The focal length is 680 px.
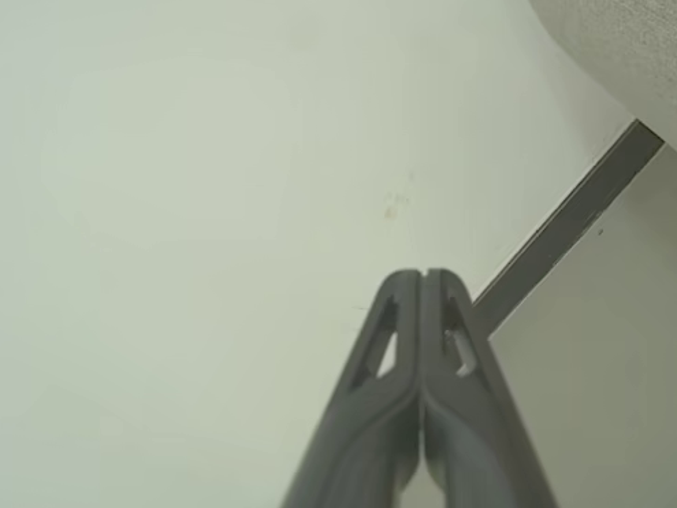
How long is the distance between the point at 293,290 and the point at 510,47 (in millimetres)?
331

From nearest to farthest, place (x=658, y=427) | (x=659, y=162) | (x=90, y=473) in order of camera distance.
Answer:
(x=658, y=427) → (x=659, y=162) → (x=90, y=473)

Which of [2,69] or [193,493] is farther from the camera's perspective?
[193,493]

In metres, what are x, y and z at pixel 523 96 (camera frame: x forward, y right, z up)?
(0.615, 0.175, 0.150)

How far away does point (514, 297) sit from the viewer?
75.2cm

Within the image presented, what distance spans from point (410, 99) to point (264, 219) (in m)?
0.185

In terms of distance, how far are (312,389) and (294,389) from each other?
21 mm

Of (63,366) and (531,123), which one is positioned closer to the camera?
(531,123)

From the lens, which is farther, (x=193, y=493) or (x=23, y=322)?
(x=193, y=493)

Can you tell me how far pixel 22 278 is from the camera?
69.1 centimetres

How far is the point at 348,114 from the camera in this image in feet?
2.015

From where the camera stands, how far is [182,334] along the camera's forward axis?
746mm

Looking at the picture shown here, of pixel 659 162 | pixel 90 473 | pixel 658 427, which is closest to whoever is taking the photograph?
pixel 658 427

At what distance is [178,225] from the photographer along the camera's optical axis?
669 millimetres

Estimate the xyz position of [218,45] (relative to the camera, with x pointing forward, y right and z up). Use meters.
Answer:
(0.574, -0.096, 0.171)

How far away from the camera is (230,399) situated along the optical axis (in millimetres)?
807

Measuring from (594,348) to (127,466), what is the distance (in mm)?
577

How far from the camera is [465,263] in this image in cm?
72.4

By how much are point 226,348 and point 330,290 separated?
0.441 feet

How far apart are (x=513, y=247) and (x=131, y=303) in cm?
40.2

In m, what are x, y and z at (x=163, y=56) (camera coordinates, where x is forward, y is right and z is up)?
(0.578, -0.139, 0.161)

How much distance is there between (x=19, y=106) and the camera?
594 millimetres

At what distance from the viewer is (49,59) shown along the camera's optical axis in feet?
1.880
